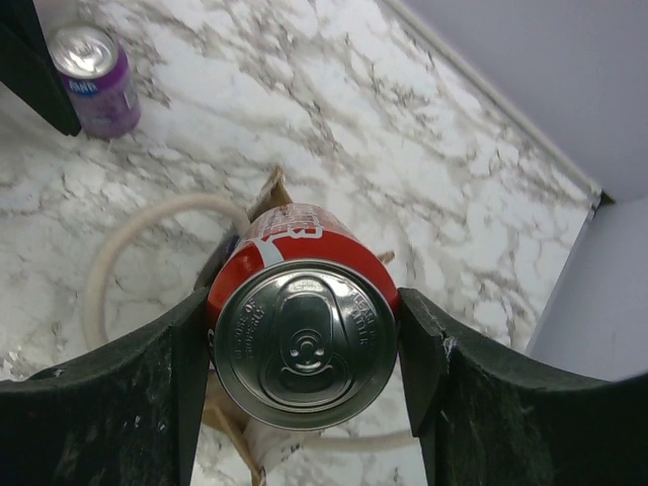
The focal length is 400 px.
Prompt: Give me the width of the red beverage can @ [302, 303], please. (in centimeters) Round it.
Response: 6 cm

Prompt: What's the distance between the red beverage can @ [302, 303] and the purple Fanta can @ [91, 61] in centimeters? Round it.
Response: 33 cm

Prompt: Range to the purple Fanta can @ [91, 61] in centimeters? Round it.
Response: 33 cm

